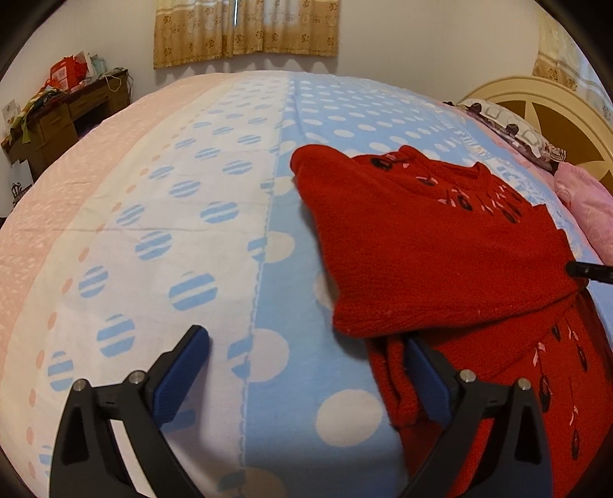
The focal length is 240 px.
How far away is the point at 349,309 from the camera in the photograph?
0.09 meters

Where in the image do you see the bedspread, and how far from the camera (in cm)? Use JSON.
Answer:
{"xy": [192, 192], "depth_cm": 15.8}

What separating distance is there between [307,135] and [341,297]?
0.21 m

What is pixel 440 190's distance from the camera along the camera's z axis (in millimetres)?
170

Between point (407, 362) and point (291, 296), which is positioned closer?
point (407, 362)

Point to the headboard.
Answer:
(556,111)

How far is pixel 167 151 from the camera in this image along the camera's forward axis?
0.20 meters

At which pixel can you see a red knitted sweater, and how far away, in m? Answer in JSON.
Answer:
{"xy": [441, 249], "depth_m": 0.111}

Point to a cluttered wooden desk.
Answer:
(69, 115)

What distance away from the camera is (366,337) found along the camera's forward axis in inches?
3.44

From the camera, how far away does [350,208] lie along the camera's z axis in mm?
122

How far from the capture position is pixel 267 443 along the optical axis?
0.219ft

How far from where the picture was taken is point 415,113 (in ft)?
1.28

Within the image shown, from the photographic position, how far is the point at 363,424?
0.07m

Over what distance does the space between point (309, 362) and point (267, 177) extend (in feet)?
0.46

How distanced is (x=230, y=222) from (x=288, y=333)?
79mm

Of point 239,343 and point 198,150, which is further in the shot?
point 198,150

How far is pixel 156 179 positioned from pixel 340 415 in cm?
21.5

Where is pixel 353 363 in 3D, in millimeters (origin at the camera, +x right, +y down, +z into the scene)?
(23, 42, 89)

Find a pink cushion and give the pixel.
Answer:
(586, 207)

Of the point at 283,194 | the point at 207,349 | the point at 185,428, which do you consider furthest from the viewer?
the point at 283,194

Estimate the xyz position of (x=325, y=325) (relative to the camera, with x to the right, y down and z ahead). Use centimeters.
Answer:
(1.2, 2.7, 10.0)
